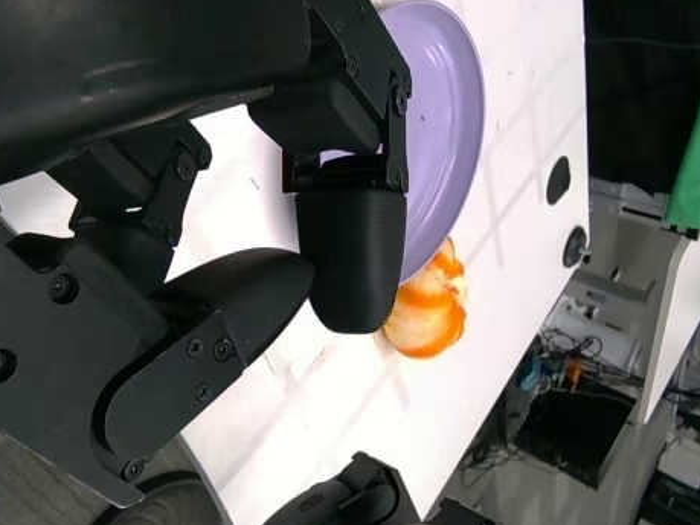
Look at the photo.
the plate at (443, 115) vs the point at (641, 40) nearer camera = The plate at (443, 115).
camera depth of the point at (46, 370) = 3.0 inches.
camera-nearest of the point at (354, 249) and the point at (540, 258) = The point at (354, 249).
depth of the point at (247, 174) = 13.1 inches.
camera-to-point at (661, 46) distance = 33.5 inches.
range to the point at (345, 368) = 18.5 inches.
